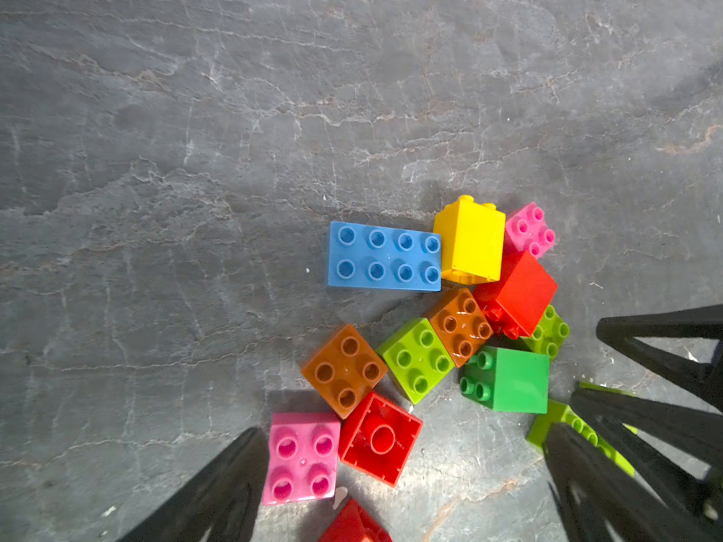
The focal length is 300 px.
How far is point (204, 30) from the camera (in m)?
0.161
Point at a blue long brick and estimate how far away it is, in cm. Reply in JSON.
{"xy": [384, 255], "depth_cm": 16.3}
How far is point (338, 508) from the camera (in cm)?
16.0
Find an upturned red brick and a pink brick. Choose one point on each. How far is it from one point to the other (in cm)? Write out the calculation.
Upturned red brick: pixel (380, 438), depth ≈ 15.2 cm
Pink brick: pixel (301, 457), depth ≈ 13.9 cm
Difference across the image ≈ 3.5 cm
Depth difference = 15.2 - 13.9 = 1.3 cm
Total distance = √(difference across the image² + depth difference²) = √(3.5² + 1.3²) = 3.7 cm
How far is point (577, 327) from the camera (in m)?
0.235
